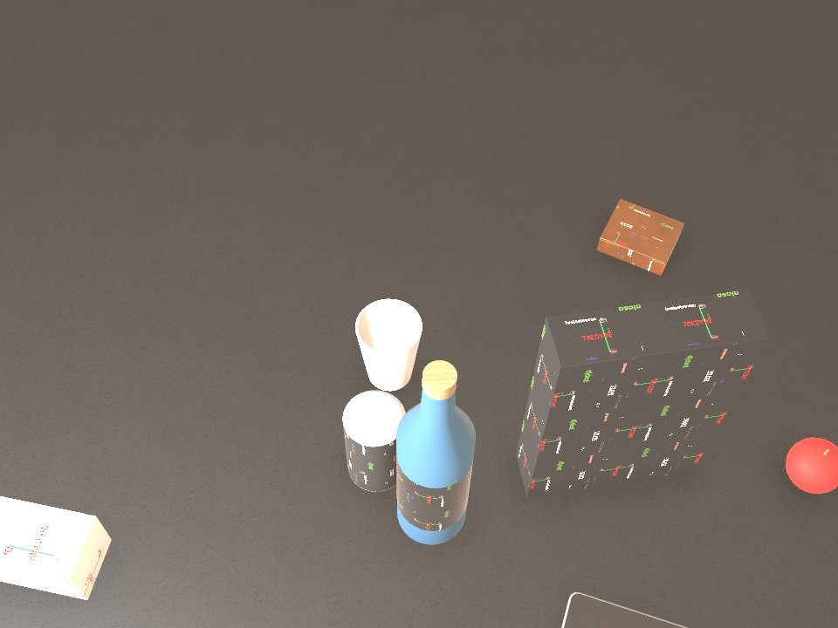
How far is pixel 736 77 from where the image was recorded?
1.497m

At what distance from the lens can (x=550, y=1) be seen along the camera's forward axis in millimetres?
1588

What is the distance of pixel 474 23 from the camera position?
1555mm

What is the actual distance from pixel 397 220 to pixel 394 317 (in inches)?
8.57

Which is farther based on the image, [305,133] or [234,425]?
[305,133]

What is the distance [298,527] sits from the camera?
1.092 m

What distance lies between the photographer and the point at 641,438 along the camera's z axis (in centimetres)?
103.1

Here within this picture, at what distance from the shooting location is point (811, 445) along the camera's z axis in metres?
1.096

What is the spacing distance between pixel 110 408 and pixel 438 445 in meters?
0.461

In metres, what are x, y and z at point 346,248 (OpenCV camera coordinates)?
(-0.095, -0.087, 1.307)

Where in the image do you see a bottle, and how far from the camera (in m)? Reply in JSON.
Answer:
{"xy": [434, 460], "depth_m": 0.920}

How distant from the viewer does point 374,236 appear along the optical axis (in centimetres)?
131.8

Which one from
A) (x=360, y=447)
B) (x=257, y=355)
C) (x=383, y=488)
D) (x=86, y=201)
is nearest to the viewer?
(x=360, y=447)

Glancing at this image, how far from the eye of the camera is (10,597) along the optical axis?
1.045m

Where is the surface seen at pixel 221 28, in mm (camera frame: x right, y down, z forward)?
(-307, -443, 1542)

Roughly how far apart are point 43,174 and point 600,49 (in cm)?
83.9

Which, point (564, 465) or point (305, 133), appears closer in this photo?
point (564, 465)

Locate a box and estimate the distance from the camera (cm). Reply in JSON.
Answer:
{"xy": [640, 236], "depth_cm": 128.9}

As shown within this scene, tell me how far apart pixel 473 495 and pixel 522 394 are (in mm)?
144
